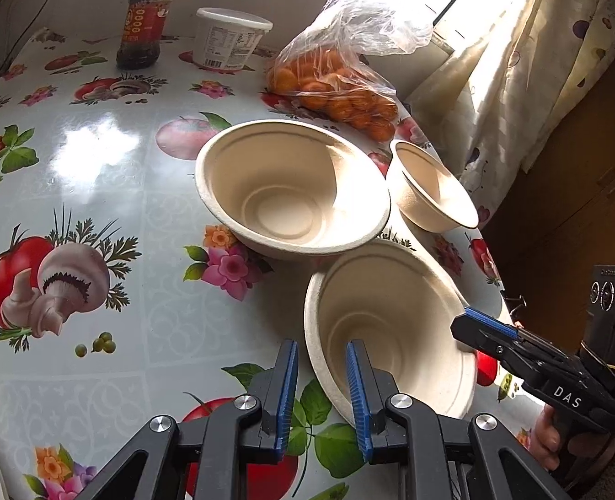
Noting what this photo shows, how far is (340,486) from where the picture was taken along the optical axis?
0.401 feet

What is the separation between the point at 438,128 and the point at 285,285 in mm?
694

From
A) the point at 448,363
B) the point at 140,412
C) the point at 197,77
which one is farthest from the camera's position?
the point at 197,77

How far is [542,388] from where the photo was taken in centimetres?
10.0

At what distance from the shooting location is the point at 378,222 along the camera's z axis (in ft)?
0.587

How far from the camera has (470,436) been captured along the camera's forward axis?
0.183 ft

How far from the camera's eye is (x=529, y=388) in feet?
0.358

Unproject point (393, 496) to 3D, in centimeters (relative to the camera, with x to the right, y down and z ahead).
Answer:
(5.6, 16.2, 12.6)

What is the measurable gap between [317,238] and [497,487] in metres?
0.190

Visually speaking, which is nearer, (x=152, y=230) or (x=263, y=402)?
(x=263, y=402)

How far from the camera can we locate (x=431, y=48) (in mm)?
530

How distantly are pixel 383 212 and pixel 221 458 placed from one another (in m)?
0.172

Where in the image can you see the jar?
(145, 24)

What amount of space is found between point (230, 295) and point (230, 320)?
0.017 metres

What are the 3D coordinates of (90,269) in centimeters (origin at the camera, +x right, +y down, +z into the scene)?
(-13.4, 0.8, 13.5)

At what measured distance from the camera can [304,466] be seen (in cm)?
12.4

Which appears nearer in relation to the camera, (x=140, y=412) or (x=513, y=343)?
(x=140, y=412)

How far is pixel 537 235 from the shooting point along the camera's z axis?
2.380 ft
